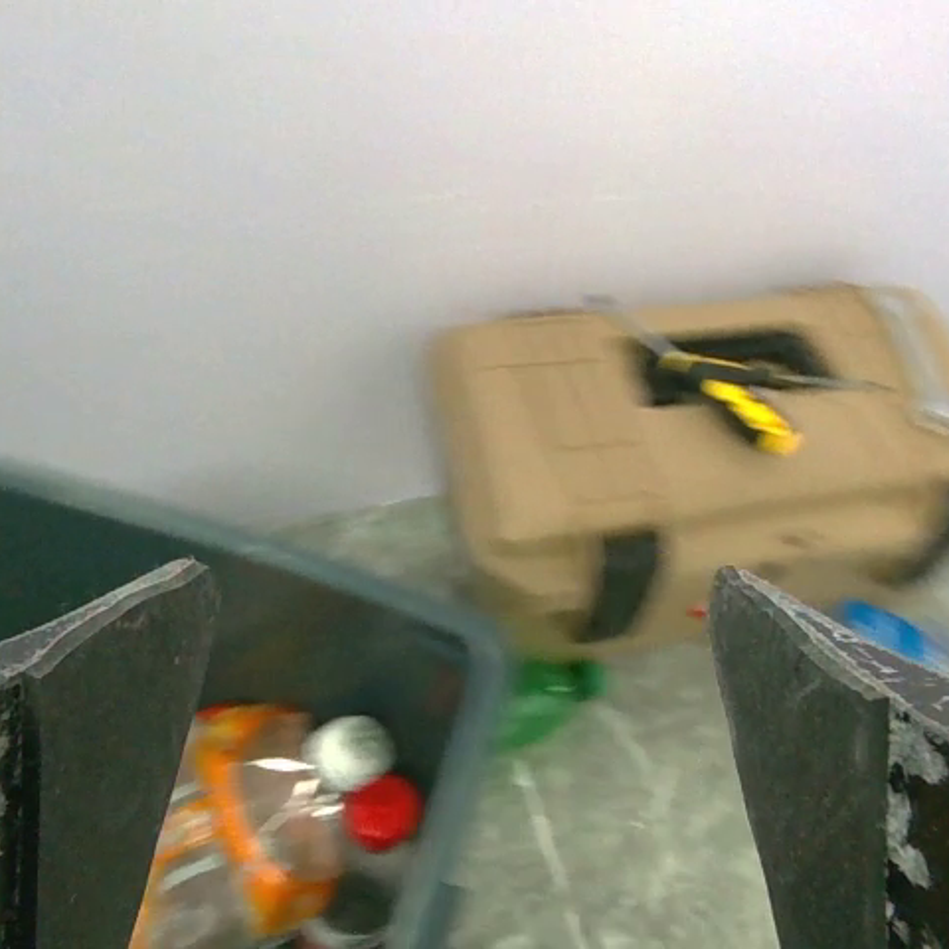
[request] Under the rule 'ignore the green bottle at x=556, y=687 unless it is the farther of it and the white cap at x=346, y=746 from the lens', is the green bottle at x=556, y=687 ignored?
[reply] no
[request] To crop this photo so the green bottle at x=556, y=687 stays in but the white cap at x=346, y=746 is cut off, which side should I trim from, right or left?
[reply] left
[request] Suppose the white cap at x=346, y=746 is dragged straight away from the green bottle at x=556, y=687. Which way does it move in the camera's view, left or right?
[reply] left
